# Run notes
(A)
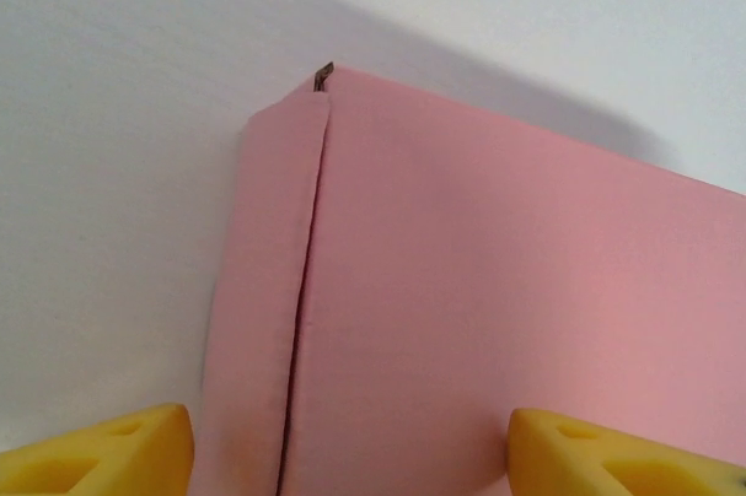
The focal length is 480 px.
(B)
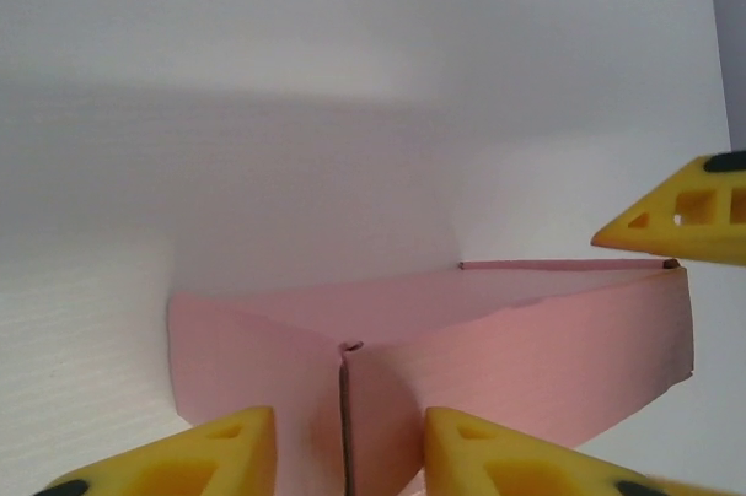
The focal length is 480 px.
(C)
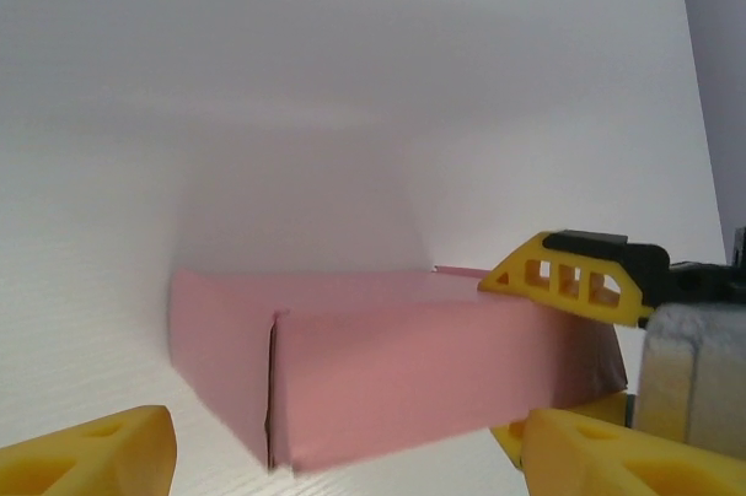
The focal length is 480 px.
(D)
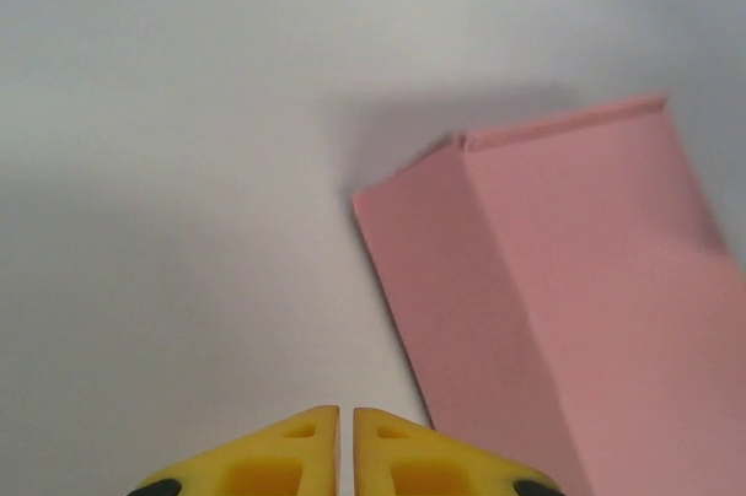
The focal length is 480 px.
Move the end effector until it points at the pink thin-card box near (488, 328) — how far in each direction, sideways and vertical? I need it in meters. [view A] right: 0.026 metres, up: 0.017 metres
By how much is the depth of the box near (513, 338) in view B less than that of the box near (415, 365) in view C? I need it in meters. 0.029 metres
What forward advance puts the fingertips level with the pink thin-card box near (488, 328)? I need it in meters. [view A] 0.011 metres
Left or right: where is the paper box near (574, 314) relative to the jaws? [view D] right
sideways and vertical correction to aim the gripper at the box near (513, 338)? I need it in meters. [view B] right: 0.035 metres, up: 0.006 metres
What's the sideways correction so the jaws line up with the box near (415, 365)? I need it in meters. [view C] right: 0.016 metres
